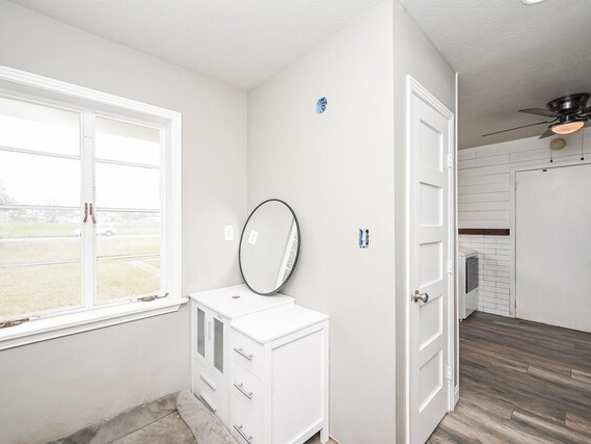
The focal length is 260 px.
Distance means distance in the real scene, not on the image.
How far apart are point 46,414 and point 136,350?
51 cm

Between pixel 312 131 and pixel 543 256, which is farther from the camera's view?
pixel 543 256

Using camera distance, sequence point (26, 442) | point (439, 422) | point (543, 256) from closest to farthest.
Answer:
1. point (26, 442)
2. point (439, 422)
3. point (543, 256)

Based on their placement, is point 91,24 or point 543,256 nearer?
point 91,24

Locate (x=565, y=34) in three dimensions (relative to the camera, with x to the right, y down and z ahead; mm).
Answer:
(1759, -1219, 1730)

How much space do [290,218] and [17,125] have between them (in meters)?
1.81

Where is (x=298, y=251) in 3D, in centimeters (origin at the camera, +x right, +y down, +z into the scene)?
(2, 21, 195)

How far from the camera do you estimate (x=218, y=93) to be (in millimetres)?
2307

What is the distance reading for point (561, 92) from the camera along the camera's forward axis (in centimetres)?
255

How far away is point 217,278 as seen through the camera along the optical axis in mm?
2292

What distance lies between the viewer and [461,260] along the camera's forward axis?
12.2ft

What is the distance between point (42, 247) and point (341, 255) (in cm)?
190

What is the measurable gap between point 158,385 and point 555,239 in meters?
4.91

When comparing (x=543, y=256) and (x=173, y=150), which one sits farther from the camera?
(x=543, y=256)

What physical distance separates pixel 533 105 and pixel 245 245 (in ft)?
11.1

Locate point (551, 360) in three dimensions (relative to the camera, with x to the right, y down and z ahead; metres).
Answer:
(2.60, 1.40, 2.70)

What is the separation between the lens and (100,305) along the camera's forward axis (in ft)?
5.99

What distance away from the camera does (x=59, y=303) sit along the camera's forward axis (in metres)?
1.69

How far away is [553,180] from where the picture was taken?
11.9 ft

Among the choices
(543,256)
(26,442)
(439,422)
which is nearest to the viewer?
(26,442)

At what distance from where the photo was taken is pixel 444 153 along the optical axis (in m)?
1.92

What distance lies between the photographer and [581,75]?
225 centimetres

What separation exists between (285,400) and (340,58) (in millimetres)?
2088
